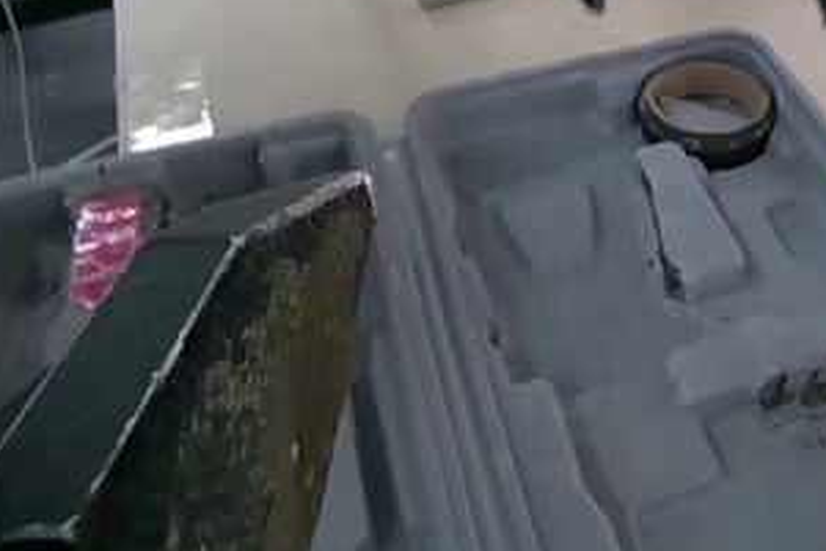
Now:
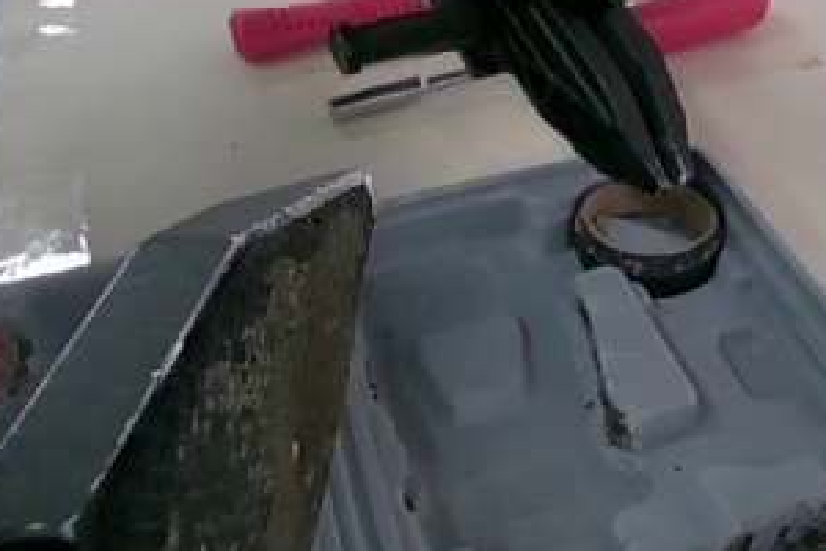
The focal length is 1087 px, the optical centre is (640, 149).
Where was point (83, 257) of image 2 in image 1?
[207, 129]
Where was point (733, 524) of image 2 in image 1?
[771, 366]
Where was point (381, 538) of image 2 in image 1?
[470, 367]
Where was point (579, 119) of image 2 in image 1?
moved
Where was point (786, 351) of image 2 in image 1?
out of view
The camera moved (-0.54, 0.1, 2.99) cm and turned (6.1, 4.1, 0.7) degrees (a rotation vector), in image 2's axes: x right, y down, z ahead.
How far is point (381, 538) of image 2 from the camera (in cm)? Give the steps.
In image 1: (470, 367)
Lens distortion: small
Without the rotation = (470, 367) rotated by (-6.1, -4.1, -0.7) degrees = (387, 497)
Disparity in y = 497 − 538 = -41 px
Pixels from centre = 497 − 149 = 348 px
Depth = (focal length × move down − pixels from centre × move ahead) ÷ disparity = (1087 × 0.1 − 348 × 2.99) ÷ (-41) = (108.7 − 1040.52) ÷ (-41) = -931.82 ÷ (-41) = 22.7 cm
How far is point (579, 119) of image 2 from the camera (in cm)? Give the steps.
In image 1: it moved, so can't triangulate
Depth by eye ≈ 29.2 cm
